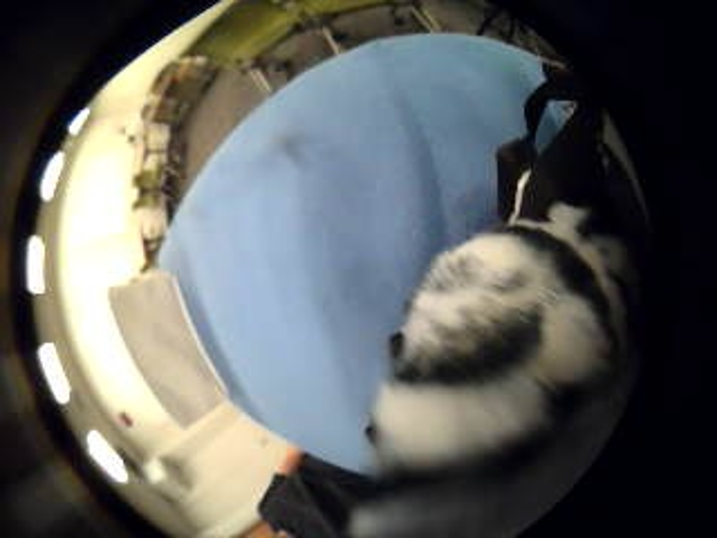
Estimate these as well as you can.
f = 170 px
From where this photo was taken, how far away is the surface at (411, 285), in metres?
0.074
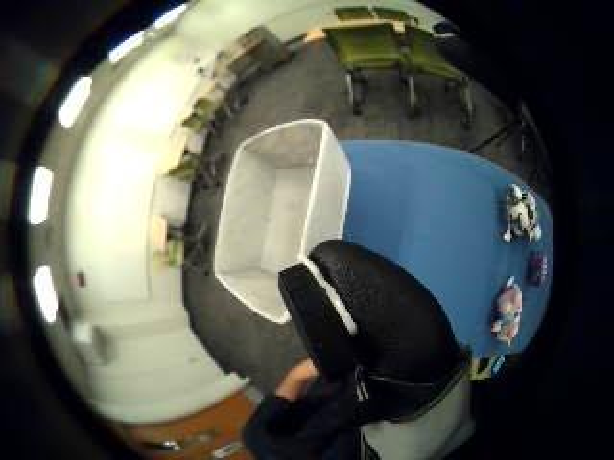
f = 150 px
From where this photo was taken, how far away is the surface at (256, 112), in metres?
1.846
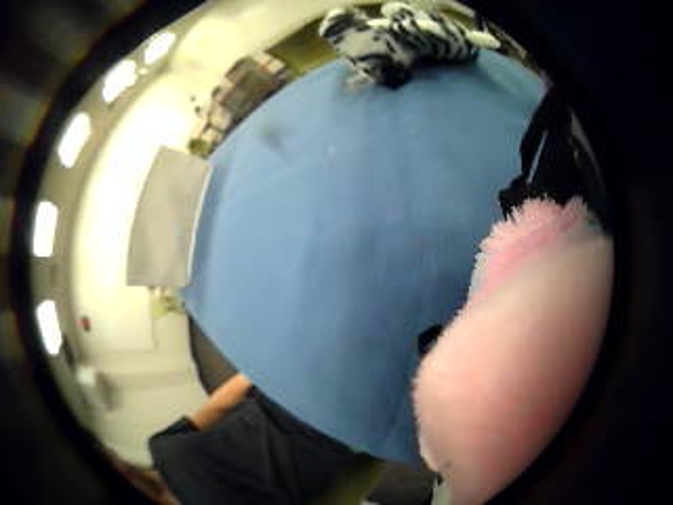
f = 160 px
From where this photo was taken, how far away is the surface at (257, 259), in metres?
0.161
